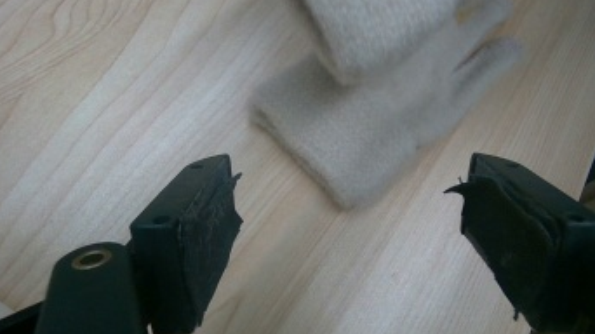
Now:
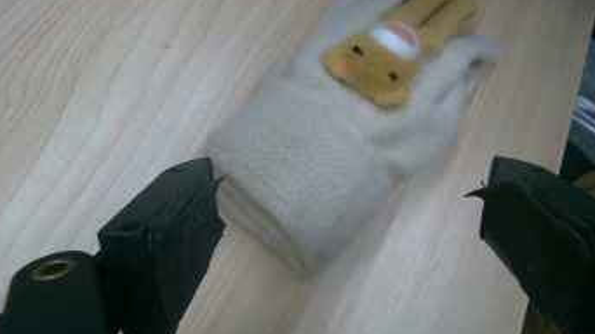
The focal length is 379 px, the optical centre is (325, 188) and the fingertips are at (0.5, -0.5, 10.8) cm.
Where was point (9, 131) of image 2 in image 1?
[87, 41]
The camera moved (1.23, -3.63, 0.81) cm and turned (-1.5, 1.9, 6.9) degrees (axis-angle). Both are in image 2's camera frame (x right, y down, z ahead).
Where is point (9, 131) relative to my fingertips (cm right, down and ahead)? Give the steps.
Match in image 1: (87, 41)
Lens distortion: small
With the camera's turn undone = (87, 41) rotated by (1.5, -1.9, -6.9) degrees = (49, 58)
Shift in y = 58 - 131 = -73 px
Pixels from centre = 58 - 188 = -130 px
Depth = (focal length × move down - pixels from centre × move ahead) / shift = (379 × (-3.63) - (-130) × 0.81) / (-73) = (-1375.77 - (-105.3)) / (-73) = -1270.47 / (-73) = 17.4 cm
Right of the camera ≈ -14.7 cm
Down from the camera ≈ -2.7 cm
From the fingertips = (right, down, depth) - fingertips = (-14.7, -2.7, 17.4) - (0.5, -0.5, 10.8) = (-15.2, -2.2, 6.6) cm
Between the fingers? no
